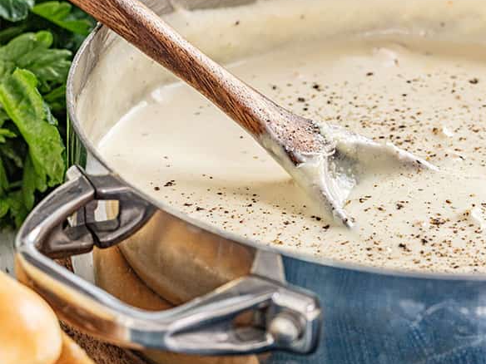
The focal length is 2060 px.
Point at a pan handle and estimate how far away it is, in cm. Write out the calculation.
Pixel: (136, 325)
Edges: (20, 228), (314, 348)
Span in pixels = sqrt((314 - 20)^2 + (348 - 228)^2) = 318 px
Physical span ≈ 10.5 cm
Depth = focal length * physical span / span in pixels = 2060 * 10.5 / 318 = 68.0 cm
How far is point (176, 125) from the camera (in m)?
0.913
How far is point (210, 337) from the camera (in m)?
0.674
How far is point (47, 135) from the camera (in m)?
0.843
